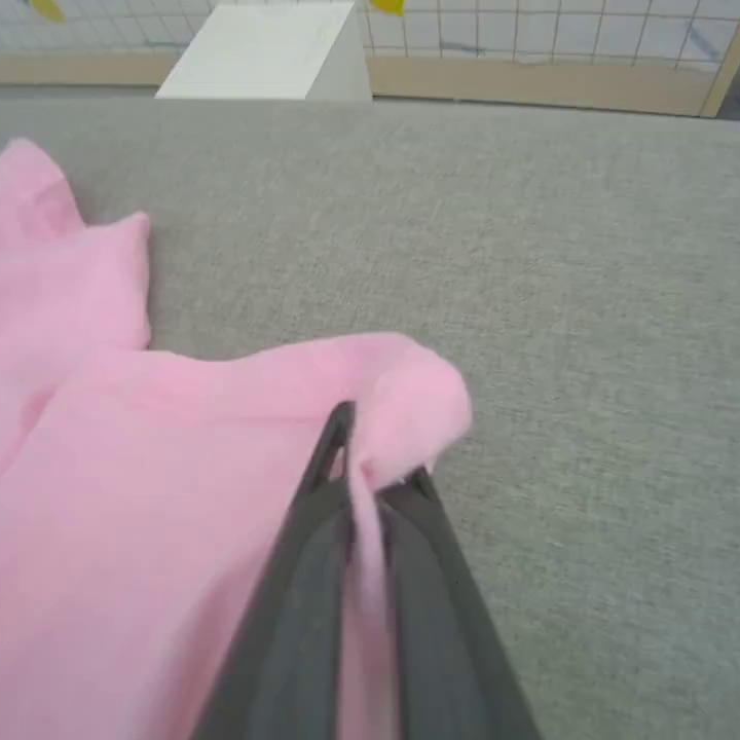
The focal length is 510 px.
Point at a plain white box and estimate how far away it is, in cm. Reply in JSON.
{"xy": [265, 51], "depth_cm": 66.1}
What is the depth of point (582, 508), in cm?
14.4
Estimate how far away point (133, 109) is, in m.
0.293
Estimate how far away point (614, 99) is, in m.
0.667
